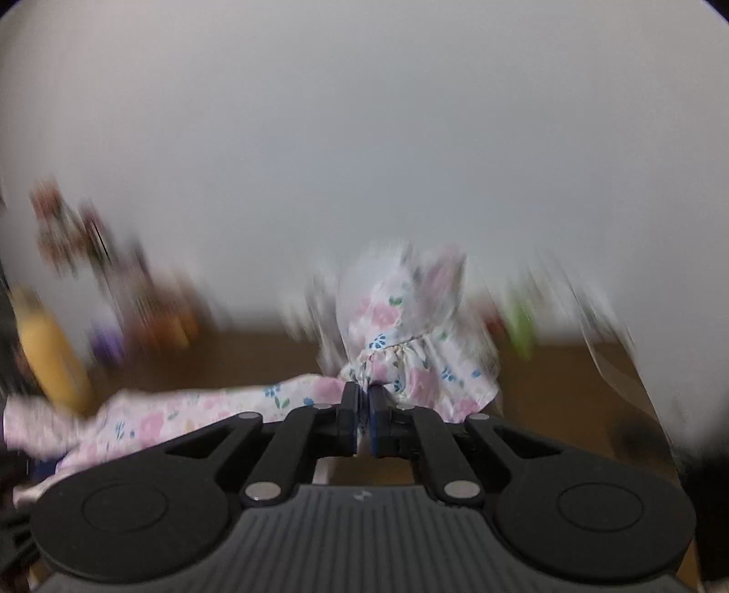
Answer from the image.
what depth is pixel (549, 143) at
~0.457 m
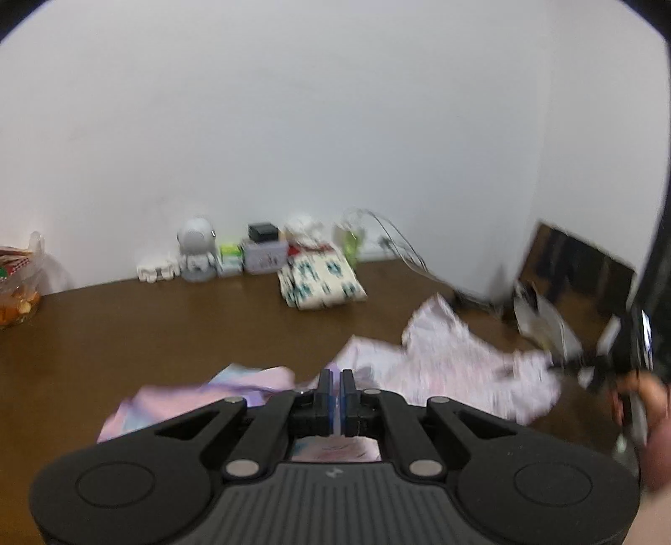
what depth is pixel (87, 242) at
~0.537 m
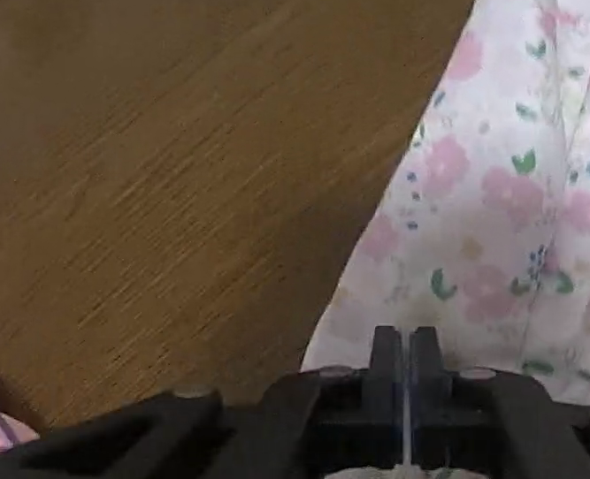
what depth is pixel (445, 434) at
~0.099 m
